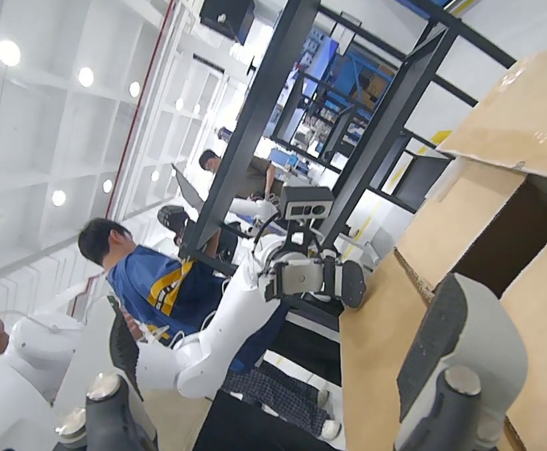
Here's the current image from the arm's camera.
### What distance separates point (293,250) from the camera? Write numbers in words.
Forty-five centimetres

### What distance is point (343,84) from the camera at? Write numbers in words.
Two hundred eighty-one centimetres

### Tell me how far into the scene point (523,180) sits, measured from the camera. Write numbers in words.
Twenty-four centimetres

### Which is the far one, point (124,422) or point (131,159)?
Point (131,159)

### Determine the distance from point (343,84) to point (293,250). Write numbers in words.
Two hundred seventy-one centimetres

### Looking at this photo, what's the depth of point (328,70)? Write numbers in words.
Two hundred seventy-eight centimetres

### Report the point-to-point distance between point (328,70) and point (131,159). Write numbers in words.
Three hundred seventeen centimetres

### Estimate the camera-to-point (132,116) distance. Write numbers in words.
Four hundred seventy-four centimetres

